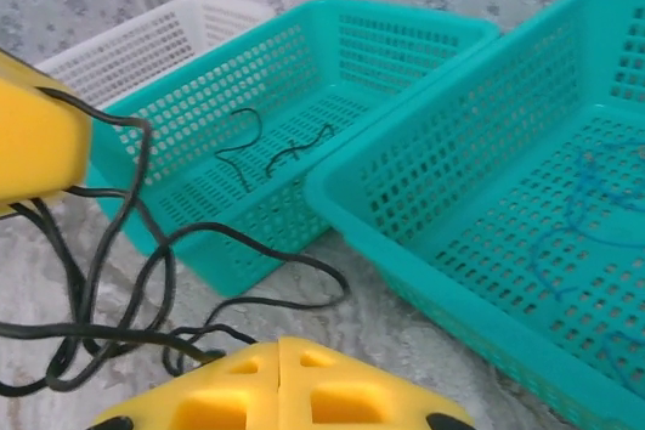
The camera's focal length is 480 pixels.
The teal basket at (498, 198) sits 34.8 cm from the gripper's fingertips.
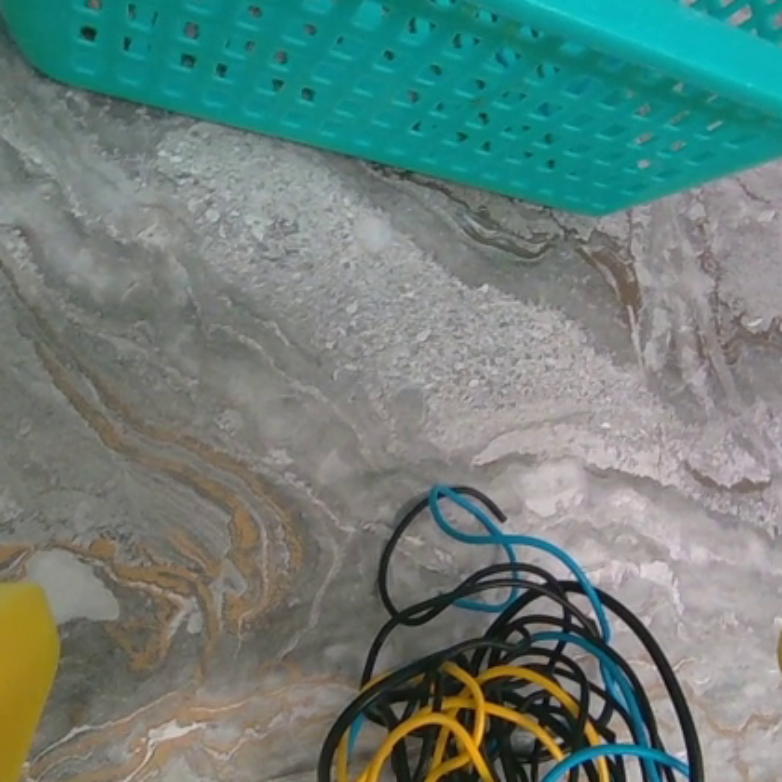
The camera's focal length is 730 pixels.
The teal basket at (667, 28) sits 11.3 cm from the gripper's fingertips.
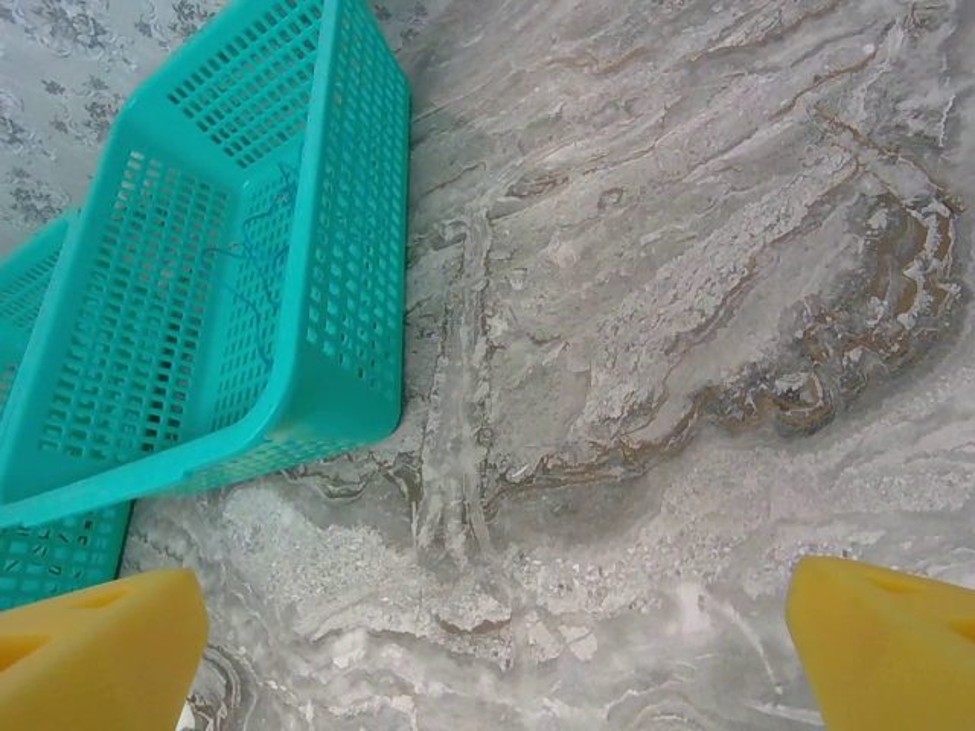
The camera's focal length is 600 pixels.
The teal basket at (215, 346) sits 42.6 cm from the gripper's fingertips.
